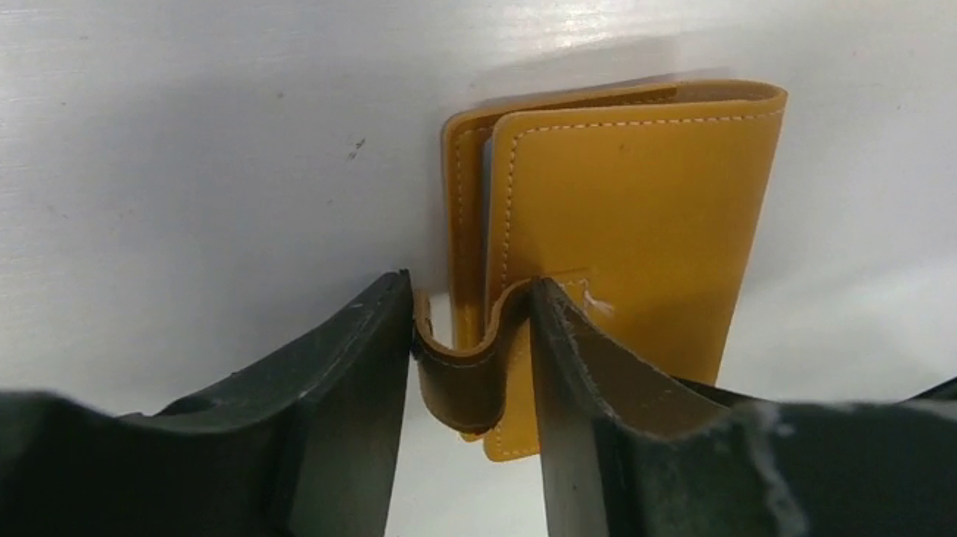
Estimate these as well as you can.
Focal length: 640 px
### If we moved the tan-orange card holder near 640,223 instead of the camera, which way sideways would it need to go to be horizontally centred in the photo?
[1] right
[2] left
2

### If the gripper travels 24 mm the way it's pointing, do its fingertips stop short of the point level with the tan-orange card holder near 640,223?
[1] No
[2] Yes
1

